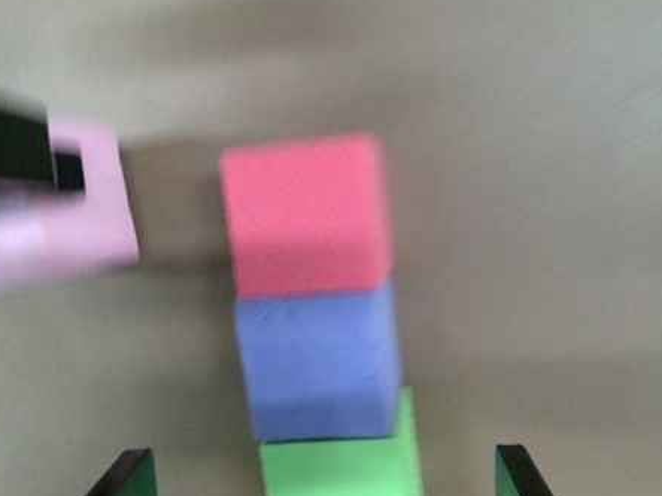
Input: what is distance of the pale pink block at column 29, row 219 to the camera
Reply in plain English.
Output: Looking through the camera, the pale pink block at column 29, row 219 is about 22.9cm away.
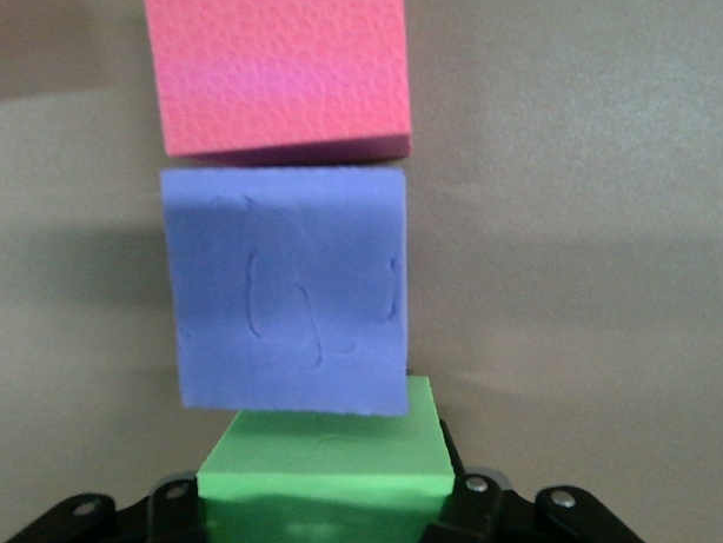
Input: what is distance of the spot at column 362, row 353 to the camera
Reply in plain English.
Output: Looking through the camera, the spot at column 362, row 353 is about 10.7cm away.
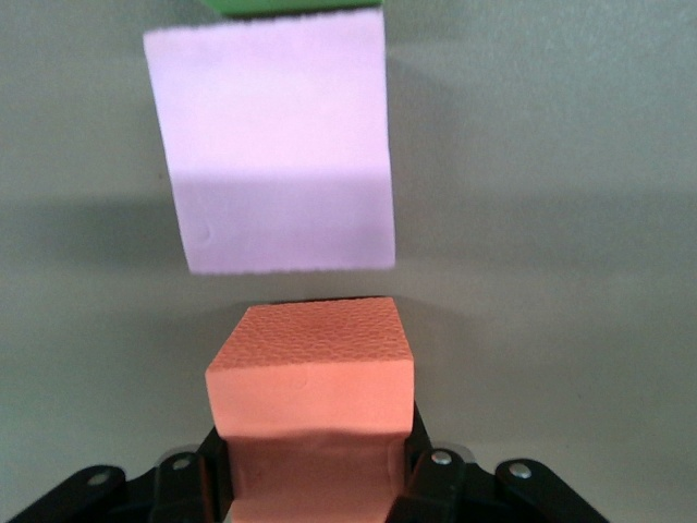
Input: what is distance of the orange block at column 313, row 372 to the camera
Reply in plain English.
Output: Looking through the camera, the orange block at column 313, row 372 is about 11.9cm away.
